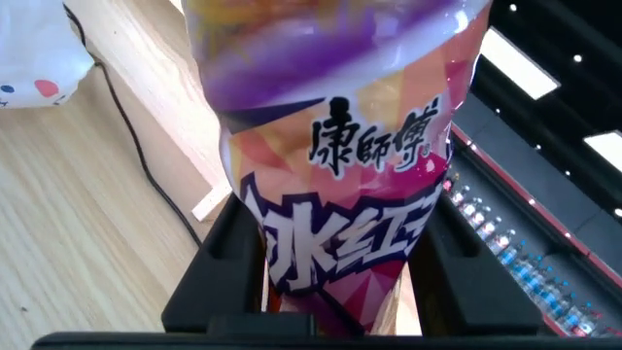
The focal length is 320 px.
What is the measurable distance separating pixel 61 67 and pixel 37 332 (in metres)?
0.238

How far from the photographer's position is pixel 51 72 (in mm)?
267

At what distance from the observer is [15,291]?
0.476ft

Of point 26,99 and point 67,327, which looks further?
point 26,99

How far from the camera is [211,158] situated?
17.73 inches

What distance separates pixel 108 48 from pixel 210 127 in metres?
0.228

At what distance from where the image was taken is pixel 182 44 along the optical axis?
0.514 metres

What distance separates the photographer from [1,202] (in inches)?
6.77

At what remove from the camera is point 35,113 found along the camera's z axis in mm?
258

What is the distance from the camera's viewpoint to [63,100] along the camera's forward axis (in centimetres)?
29.0

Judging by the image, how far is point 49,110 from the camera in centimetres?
27.5

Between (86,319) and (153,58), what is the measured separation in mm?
466

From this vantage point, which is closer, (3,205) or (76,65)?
(3,205)

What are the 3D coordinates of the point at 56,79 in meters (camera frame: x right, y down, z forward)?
(-0.220, -0.085, 0.270)

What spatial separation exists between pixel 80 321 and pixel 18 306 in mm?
26

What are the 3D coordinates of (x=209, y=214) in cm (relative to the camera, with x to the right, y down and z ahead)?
(-10.0, 3.7, 31.0)

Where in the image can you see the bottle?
(339, 185)
